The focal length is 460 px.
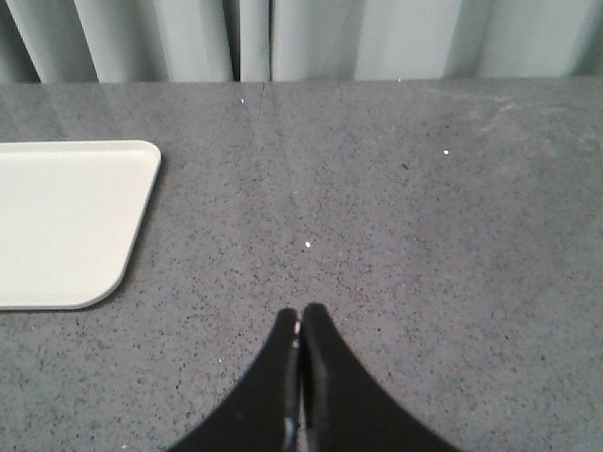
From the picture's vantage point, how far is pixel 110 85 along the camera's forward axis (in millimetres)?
640

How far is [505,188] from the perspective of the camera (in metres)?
0.472

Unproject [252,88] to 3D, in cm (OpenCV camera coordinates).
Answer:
(-6.3, -17.1, 62.6)

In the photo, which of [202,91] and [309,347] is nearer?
[309,347]

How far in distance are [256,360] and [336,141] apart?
1.527 ft

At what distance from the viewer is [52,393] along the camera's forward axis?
0.331 metres

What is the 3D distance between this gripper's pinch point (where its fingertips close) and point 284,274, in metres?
0.285

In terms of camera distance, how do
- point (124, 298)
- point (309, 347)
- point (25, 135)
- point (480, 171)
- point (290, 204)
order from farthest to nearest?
point (25, 135)
point (480, 171)
point (290, 204)
point (124, 298)
point (309, 347)

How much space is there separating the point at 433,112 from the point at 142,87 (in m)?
0.386

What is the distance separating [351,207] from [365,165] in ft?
0.228

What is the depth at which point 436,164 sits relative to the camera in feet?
1.648

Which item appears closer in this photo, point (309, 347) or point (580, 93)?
point (309, 347)

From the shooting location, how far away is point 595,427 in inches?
12.02

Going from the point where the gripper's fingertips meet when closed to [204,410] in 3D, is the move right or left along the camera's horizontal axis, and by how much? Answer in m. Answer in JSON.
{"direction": "left", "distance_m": 0.067}

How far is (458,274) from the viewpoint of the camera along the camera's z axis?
1.301 feet

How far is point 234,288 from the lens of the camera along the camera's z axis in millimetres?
391

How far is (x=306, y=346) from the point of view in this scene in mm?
92

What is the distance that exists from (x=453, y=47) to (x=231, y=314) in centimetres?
45.5

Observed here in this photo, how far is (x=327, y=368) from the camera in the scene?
0.083 meters

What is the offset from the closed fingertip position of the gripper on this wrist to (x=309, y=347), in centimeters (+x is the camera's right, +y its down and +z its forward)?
(-0.1, -0.6, -2.6)

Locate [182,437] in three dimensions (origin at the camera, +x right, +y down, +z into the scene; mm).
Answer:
(-77, 146, 308)

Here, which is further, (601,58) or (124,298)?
(601,58)

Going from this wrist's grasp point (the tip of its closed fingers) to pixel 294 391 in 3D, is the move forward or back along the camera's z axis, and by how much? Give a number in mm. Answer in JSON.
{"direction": "back", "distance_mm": 38}

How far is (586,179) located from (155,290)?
0.435 m

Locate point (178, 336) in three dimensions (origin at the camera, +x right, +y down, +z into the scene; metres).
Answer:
(-0.093, 0.094, 0.360)

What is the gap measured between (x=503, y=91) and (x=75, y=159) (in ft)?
1.732

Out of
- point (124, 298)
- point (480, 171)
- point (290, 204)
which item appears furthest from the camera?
point (480, 171)
